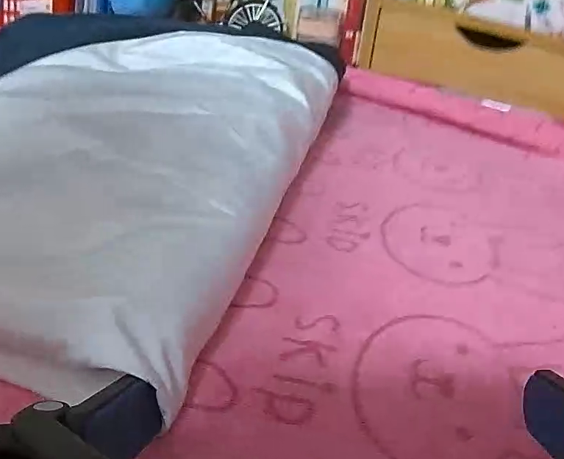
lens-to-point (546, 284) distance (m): 0.23
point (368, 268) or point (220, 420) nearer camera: point (220, 420)
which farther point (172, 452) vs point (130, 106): point (130, 106)
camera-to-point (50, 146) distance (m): 0.21
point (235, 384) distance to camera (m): 0.17
